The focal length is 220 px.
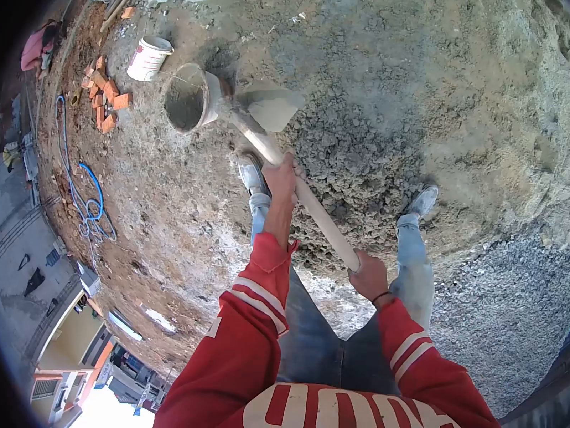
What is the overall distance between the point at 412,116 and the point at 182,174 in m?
1.193

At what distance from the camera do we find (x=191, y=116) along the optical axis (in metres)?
0.839

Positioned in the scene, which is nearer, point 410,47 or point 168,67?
point 410,47

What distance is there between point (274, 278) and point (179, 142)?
1001mm

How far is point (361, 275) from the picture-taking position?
46.0 centimetres

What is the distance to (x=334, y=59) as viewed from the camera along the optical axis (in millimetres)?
704

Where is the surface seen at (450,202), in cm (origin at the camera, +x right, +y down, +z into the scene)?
(79.7, -5.8, 83.6)

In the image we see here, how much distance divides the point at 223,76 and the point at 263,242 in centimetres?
81.5

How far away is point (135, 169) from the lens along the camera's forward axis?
1.212 m

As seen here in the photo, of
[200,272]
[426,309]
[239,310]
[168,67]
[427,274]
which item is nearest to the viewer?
[239,310]

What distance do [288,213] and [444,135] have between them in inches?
32.13

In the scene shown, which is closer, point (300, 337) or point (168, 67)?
point (300, 337)

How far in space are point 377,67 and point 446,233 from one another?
2.984 ft

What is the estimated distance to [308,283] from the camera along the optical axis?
4.453ft

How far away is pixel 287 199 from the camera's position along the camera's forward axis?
0.445 meters

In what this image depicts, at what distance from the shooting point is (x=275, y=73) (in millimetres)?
763

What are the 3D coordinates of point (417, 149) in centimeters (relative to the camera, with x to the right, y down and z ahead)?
(55.8, -28.2, 78.0)

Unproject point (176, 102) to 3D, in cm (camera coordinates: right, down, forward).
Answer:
(-47.7, -47.1, 76.8)

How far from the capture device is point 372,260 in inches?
18.53

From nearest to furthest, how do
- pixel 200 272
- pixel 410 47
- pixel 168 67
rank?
pixel 410 47
pixel 168 67
pixel 200 272

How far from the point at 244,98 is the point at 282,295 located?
46.8cm

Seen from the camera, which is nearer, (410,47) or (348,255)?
(348,255)

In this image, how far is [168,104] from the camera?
0.742 meters
